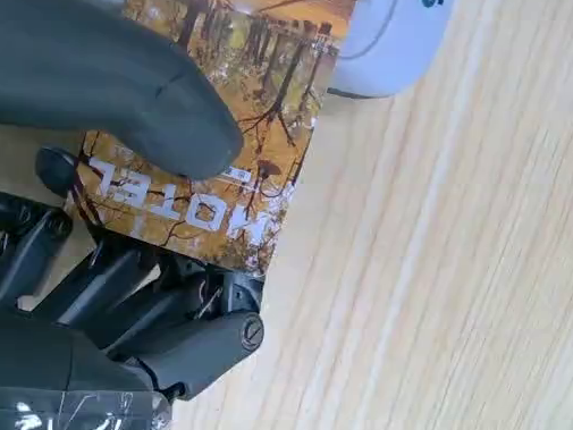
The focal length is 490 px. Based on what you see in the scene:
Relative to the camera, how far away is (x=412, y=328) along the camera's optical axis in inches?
6.78

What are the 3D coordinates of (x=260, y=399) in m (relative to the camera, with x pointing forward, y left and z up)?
(0.165, 0.009, -0.063)

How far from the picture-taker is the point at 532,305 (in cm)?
18.1

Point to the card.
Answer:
(242,97)

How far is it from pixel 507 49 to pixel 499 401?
122 mm

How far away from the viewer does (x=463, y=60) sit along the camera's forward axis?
0.15 metres

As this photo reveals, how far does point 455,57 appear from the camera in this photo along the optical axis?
15.2 centimetres

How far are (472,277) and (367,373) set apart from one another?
0.05 meters

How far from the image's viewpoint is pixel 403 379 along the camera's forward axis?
176mm

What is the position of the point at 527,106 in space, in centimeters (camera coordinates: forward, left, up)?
(16.4, -7.4, 3.4)

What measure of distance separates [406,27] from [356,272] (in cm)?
7.5

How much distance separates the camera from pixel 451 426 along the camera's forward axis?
0.18 metres

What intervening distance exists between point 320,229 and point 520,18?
87 mm

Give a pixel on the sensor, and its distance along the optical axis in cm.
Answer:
[394, 27], 12.2 cm

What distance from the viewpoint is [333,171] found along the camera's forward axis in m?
0.15

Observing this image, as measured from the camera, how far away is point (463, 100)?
6.16 inches
